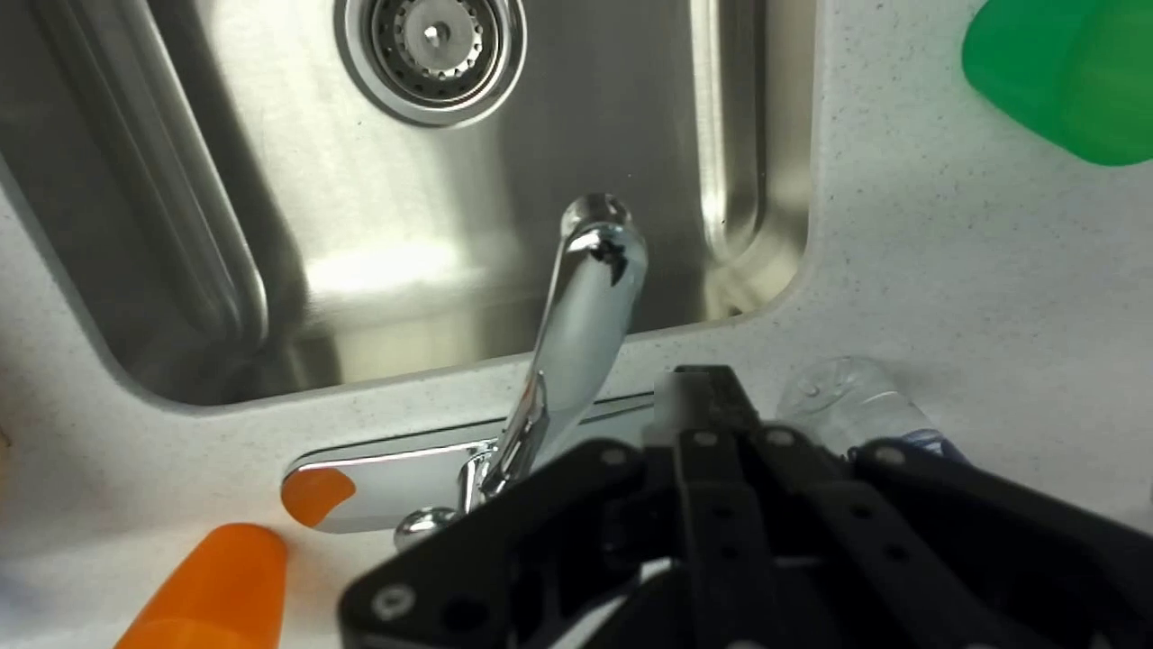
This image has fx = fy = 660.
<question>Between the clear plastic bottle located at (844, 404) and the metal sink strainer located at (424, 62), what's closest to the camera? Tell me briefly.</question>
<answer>Looks like the clear plastic bottle.</answer>
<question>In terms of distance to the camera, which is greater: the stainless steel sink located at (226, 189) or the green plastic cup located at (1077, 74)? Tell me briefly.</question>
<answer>Looks like the stainless steel sink.</answer>
